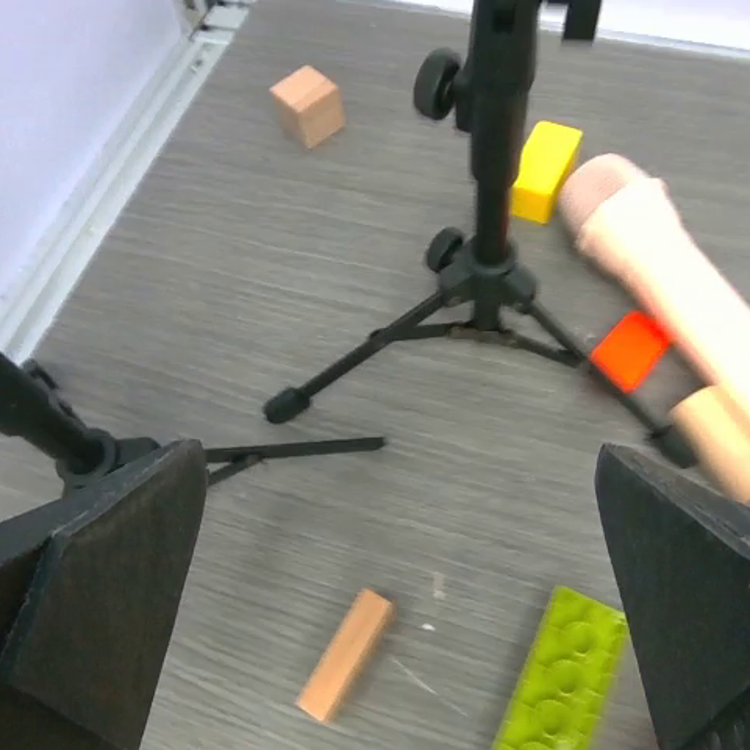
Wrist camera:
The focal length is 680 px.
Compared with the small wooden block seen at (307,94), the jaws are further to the right in the image.
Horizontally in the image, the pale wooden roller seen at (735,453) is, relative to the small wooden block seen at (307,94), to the right.
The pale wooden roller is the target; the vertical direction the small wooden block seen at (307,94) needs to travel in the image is down.
